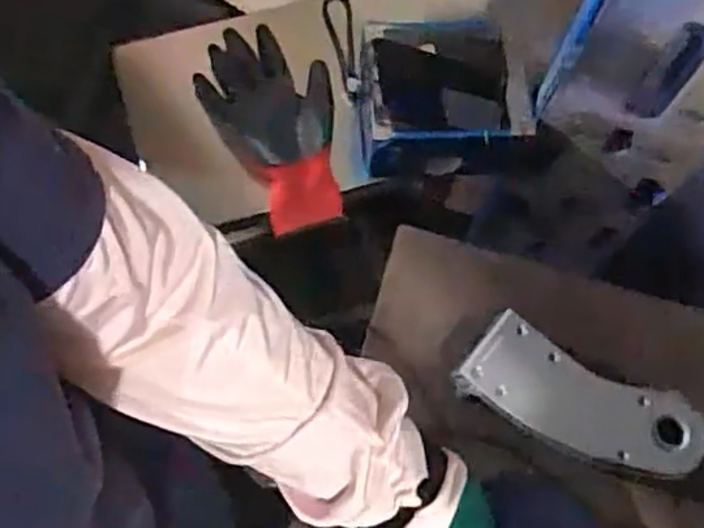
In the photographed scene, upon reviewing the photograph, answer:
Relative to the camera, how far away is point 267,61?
0.823m

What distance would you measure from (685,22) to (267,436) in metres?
0.435

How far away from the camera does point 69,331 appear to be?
32.2 cm

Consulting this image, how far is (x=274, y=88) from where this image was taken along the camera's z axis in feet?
2.687

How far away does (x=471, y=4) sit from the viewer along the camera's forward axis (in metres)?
0.896

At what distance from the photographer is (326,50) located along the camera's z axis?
2.738 feet

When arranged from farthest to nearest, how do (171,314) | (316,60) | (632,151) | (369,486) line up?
1. (316,60)
2. (632,151)
3. (369,486)
4. (171,314)

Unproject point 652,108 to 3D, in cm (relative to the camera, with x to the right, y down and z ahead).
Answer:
(25.1, -13.0, 69.5)

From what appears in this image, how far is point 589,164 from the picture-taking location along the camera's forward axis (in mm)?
781

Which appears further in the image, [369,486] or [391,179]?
[391,179]

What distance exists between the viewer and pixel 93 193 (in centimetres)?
31.0

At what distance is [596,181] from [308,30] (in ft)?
1.086

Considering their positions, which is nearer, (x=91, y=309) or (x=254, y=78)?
(x=91, y=309)

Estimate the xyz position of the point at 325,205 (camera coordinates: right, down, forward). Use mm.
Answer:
(-25, -55, 761)

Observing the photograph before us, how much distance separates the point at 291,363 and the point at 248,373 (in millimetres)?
24

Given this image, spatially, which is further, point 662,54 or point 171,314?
point 662,54

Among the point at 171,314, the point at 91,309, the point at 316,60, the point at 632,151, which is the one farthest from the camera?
the point at 316,60

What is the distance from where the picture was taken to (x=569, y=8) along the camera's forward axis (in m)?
0.868

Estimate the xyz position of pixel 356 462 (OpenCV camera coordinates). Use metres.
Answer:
(0.002, 0.096, 0.396)

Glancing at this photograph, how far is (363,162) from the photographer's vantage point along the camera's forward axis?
2.657 ft

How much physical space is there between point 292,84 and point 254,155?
94 mm

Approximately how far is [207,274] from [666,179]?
55.3 cm

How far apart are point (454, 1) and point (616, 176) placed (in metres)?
0.266
